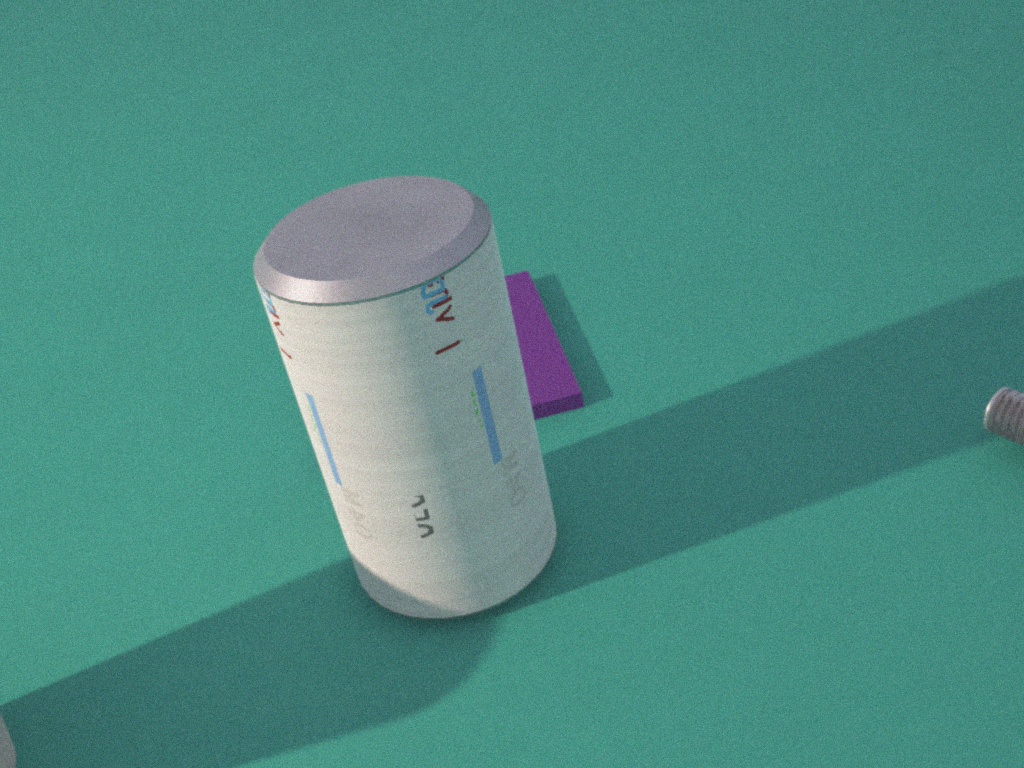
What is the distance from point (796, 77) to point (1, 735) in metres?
0.515

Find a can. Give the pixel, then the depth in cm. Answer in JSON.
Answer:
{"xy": [413, 391], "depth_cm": 31.6}

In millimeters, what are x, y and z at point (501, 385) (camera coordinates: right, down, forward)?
(-3, 0, 333)

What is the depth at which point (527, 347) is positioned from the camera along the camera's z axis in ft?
1.556

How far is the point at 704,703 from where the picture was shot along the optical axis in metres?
0.326

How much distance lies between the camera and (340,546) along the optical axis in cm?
40.6

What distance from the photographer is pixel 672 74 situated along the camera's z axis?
0.696 m

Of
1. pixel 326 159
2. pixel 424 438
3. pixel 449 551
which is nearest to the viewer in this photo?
pixel 424 438

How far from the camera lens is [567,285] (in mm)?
521

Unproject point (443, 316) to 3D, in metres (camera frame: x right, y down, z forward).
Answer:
(-0.018, -0.017, 0.309)

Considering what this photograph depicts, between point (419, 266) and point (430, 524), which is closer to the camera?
point (419, 266)

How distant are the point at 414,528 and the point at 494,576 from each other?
3.2cm

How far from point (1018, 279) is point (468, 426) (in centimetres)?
25.4

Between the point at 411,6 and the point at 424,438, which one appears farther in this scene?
the point at 411,6

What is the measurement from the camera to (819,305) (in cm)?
47.4

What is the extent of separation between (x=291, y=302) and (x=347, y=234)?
27mm

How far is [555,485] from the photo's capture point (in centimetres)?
41.3

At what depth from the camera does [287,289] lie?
1.008ft
